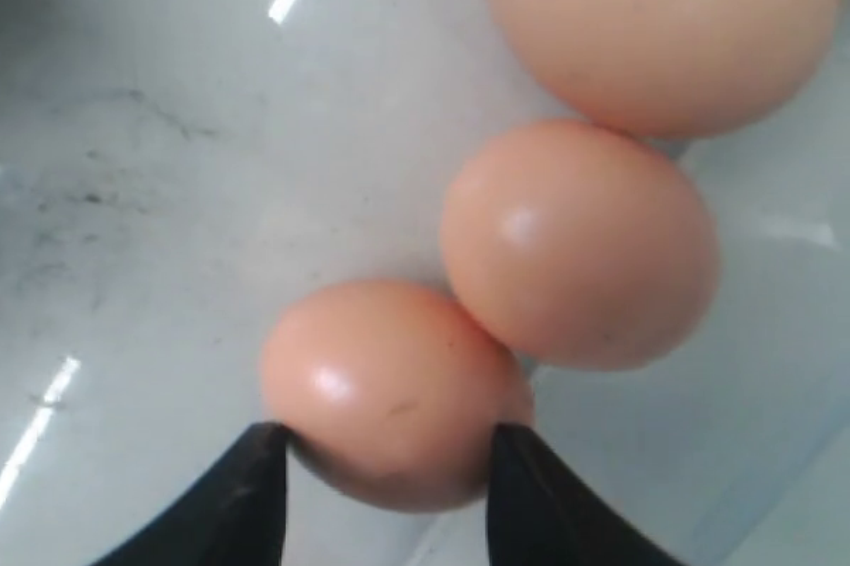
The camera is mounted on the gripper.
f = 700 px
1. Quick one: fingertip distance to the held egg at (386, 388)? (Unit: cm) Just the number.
1.7
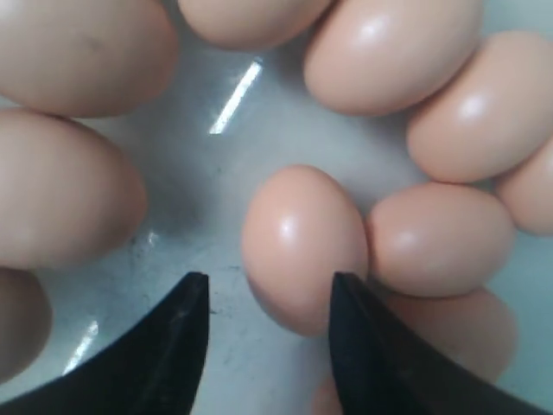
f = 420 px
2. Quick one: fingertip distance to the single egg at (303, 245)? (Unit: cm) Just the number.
1.8
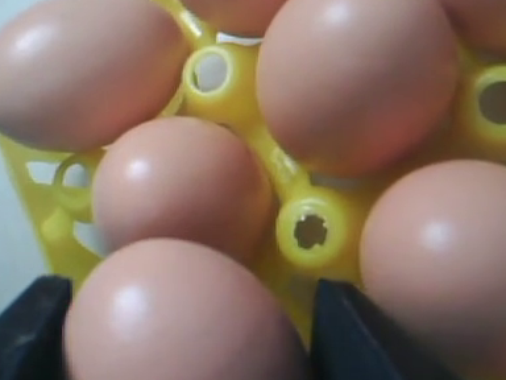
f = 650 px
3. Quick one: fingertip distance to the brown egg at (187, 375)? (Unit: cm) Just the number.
2.9
